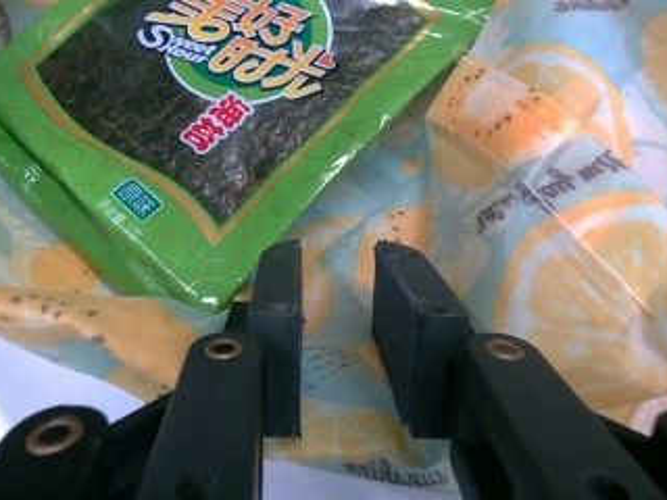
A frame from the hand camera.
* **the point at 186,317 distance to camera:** 0.09 meters
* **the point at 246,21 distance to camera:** 0.13 meters
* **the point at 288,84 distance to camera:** 0.13 meters
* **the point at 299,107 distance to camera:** 0.13 meters
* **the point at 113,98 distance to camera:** 0.12 meters
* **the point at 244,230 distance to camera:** 0.11 meters
